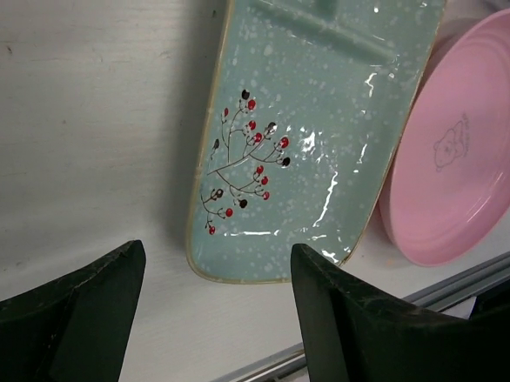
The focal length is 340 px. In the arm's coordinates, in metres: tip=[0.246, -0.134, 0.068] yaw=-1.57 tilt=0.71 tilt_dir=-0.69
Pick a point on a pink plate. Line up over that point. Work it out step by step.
Pink plate: pixel (448, 189)
Going straight down, the gripper lands at: (191, 228)
Error right in the image ≈ 0.257 m
Error up in the image ≈ -0.020 m (measured parallel to the ground, though from here the point appears above the landing spot)
Image right, in the arm's axes = (cos(yaw), sin(yaw)) = (cos(-1.57), sin(-1.57)) = (0.001, -1.000)
Image up, in the arm's axes = (-sin(yaw), cos(yaw)) = (1.000, 0.001)
Move = error right · image right + error up · image up = 0.257 · (0.001, -1.000) + (-0.020) · (1.000, 0.001) = (-0.020, -0.257) m
Goal = tip + move = (0.246, -0.134) + (-0.020, -0.257) = (0.226, -0.391) m
Length of the move = √((-0.020)² + (-0.257)²) = 0.258 m
Already lined up (within 0.02 m)? 0.258 ≥ 0.02, so no
